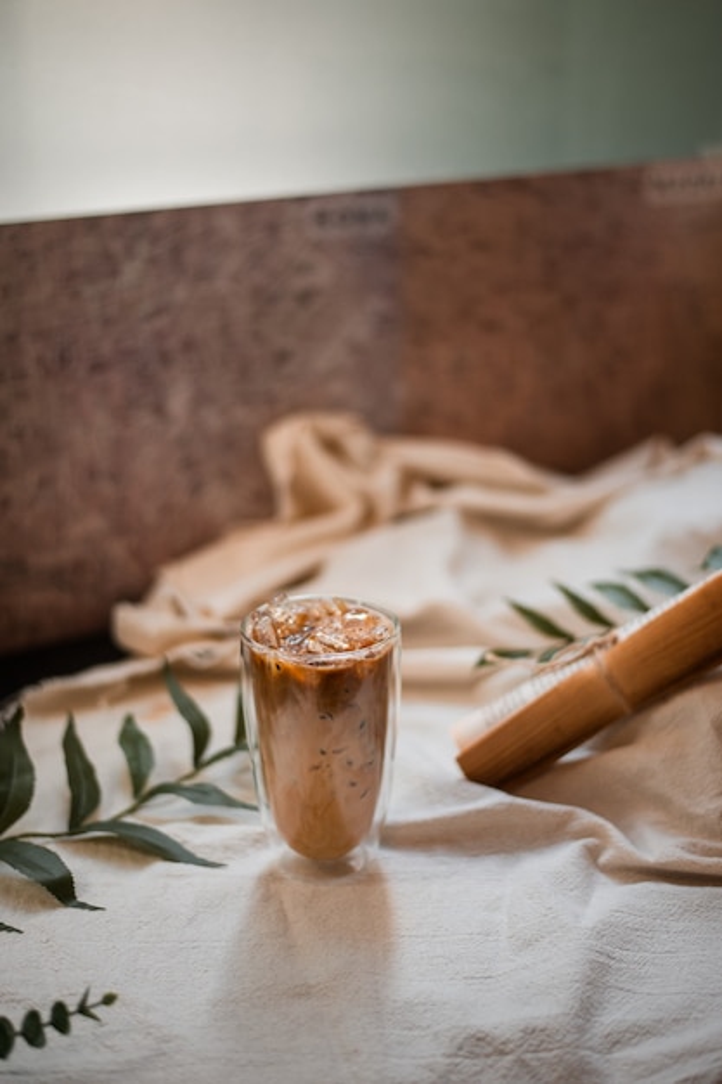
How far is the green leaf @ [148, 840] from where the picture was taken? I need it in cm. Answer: 94 cm.
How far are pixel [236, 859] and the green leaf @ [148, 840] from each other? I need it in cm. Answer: 5 cm.
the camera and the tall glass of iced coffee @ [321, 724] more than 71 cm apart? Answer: Yes.
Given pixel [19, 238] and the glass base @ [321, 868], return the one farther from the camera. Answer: Pixel [19, 238].
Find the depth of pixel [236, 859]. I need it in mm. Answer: 942 mm.
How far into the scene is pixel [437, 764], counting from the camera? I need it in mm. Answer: 1008 mm.
